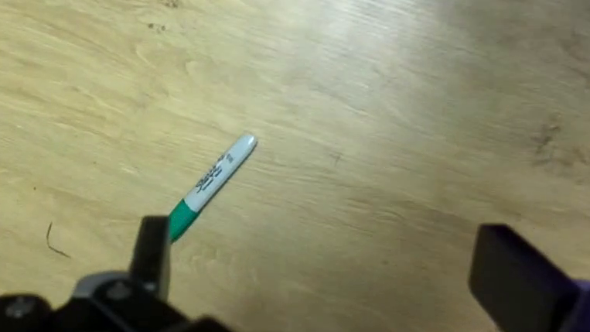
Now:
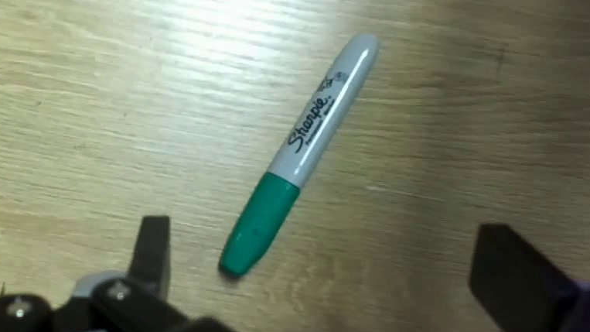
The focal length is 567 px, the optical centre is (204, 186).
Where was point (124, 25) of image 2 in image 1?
[123, 103]
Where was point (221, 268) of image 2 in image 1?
hidden
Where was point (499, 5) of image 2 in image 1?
[344, 126]
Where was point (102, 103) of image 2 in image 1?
[107, 143]
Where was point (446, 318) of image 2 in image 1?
[274, 295]
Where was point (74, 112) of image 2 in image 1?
[92, 145]
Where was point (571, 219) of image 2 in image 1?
[360, 260]
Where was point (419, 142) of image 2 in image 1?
[275, 198]
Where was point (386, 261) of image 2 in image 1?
[245, 258]
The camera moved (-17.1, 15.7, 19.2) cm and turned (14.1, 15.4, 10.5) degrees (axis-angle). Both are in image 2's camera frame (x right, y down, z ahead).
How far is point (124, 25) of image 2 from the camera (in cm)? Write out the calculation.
In image 1: (123, 103)
Lens distortion: small
With the camera's turn undone = (123, 103) rotated by (-14.1, -15.4, -10.5) degrees = (-44, 275)
Disparity in y = 275 - 25 = 250 px
Pixels from centre = 275 - 186 = 89 px
Depth = (focal length * move down - pixels from centre * move ahead) / disparity = (567 * 15.7 - 89 * 19.2) / 250 = (8901.9 - 1708.8) / 250 = 7193.1 / 250 = 28.8 cm
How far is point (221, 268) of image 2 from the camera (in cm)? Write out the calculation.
In image 1: hidden, so can't triangulate
Estimated depth ≈ 28.9 cm
